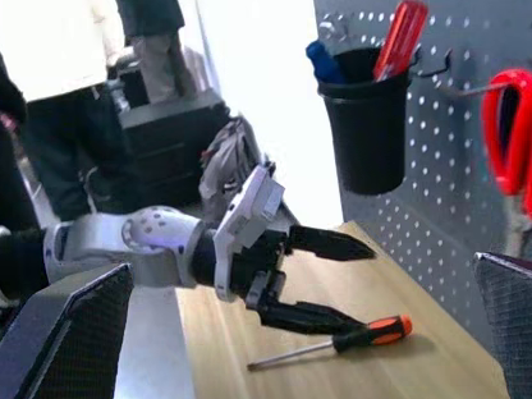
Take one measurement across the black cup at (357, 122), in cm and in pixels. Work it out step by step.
Actual size ≈ 6.2 cm
Edges: (330, 122), (404, 122)
Size in pixels = 404 - 330 = 74 px
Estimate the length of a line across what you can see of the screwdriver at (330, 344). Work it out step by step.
Actual size ≈ 18.3 cm
Edges: (246, 366), (411, 325)
Size in pixels = √((411 - 246)² + (366 - 325)²) = 170 px
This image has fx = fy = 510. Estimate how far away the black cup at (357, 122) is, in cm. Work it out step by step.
Depth = focal length · actual size / size in pixels = 510 · 6.2 / 74 = 42.7 cm
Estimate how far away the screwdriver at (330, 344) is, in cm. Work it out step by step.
Depth = focal length · actual size / size in pixels = 510 · 18.3 / 170 = 54.9 cm
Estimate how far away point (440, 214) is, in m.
0.51
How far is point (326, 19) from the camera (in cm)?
61.6
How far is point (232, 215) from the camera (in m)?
0.39
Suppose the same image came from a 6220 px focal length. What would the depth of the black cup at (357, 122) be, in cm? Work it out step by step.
Depth = focal length · actual size / size in pixels = 6220 · 6.2 / 74 = 521.1 cm
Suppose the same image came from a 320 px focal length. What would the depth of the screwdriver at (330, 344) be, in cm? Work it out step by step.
Depth = focal length · actual size / size in pixels = 320 · 18.3 / 170 = 34.4 cm
